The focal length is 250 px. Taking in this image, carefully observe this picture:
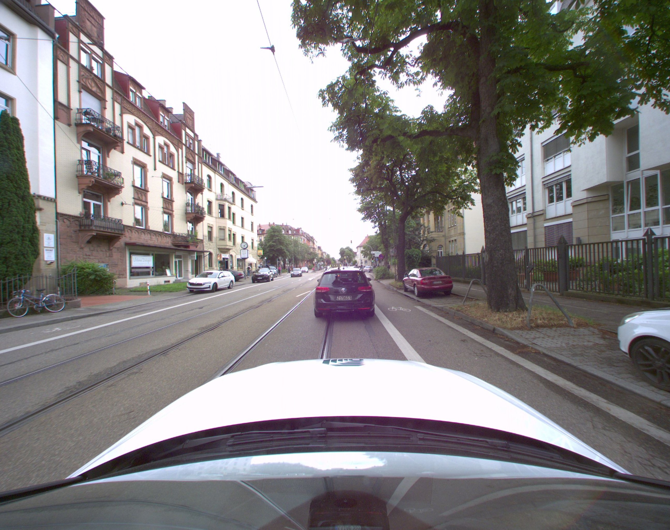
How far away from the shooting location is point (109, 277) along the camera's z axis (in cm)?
1537

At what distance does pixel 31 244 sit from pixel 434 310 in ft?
50.3

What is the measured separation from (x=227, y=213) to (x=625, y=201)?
4015cm

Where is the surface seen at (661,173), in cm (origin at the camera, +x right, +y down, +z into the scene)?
(1517, -421, 1183)

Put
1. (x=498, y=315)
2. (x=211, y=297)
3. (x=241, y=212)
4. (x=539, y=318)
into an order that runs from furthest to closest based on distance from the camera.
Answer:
(x=241, y=212), (x=211, y=297), (x=498, y=315), (x=539, y=318)

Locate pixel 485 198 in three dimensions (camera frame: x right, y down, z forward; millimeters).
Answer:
(4109, -1815, 7053)

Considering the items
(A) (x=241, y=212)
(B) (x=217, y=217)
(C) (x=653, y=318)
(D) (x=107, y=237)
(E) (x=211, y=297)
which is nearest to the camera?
(C) (x=653, y=318)

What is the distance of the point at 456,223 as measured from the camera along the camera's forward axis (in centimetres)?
3161

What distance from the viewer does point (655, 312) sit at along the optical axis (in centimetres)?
313

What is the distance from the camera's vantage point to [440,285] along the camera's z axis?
1172 cm

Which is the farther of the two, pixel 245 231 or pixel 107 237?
pixel 245 231

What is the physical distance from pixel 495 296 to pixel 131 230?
1023 inches

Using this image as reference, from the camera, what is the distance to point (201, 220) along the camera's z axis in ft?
99.7

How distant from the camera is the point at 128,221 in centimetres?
2069

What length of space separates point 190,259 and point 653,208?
36.8 m

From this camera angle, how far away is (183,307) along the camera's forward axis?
33.4 feet

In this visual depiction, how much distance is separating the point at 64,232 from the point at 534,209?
105 ft

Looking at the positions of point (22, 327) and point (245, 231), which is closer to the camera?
point (22, 327)

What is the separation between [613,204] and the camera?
14231mm

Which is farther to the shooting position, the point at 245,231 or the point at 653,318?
the point at 245,231

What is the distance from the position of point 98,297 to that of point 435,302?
17.4m

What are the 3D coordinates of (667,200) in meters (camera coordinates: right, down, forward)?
(16.55, -3.12, 12.66)

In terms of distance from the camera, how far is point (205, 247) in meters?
32.5
